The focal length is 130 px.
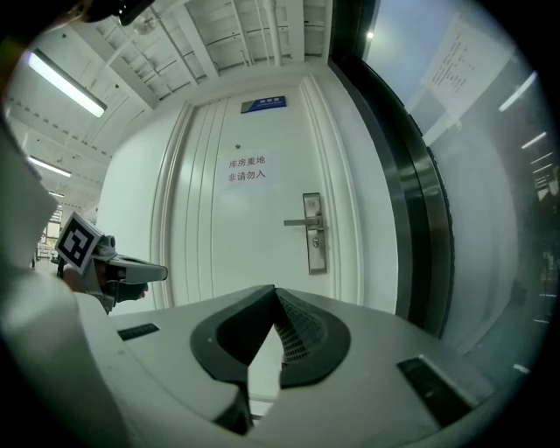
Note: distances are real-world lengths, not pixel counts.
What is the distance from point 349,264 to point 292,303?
1.524 feet

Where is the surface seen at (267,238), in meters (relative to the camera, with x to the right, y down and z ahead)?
(-0.050, 0.064, 0.545)

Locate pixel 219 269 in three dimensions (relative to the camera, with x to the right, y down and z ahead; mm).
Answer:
(-268, 210, 542)

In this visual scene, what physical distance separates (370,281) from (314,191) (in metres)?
0.443

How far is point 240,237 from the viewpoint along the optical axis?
55.7 cm

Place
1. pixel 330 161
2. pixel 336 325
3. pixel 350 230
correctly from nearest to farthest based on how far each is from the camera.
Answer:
pixel 336 325, pixel 350 230, pixel 330 161

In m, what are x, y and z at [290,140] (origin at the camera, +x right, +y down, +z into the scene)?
(0.056, -0.425, 0.613)

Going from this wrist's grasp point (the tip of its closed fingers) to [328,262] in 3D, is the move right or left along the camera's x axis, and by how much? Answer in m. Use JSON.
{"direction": "right", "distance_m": 0.204}

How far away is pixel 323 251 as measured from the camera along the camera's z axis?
50.7 cm

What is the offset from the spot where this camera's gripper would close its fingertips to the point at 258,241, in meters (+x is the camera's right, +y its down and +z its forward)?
(-0.080, 0.023, 0.440)

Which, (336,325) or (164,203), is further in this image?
(164,203)

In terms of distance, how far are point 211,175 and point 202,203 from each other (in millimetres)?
155

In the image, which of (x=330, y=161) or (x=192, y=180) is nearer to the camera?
(x=330, y=161)

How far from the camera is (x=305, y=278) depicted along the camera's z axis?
50.2cm

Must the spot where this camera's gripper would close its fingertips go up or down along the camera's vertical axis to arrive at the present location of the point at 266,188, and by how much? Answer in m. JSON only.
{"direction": "up", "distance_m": 0.209}

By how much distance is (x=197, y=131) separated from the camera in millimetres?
702

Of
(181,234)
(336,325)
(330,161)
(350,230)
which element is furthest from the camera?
(181,234)

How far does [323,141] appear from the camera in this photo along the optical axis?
554 mm

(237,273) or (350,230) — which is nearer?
(350,230)

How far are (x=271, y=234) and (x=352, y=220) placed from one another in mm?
326

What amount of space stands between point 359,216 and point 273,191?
0.371m

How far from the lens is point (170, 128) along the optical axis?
0.690 m

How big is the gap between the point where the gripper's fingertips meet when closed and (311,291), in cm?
46.3

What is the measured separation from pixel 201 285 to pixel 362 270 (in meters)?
0.696

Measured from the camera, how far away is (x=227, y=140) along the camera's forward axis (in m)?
0.654

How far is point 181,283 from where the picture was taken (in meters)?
0.545

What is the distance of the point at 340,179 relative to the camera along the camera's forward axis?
0.505 m
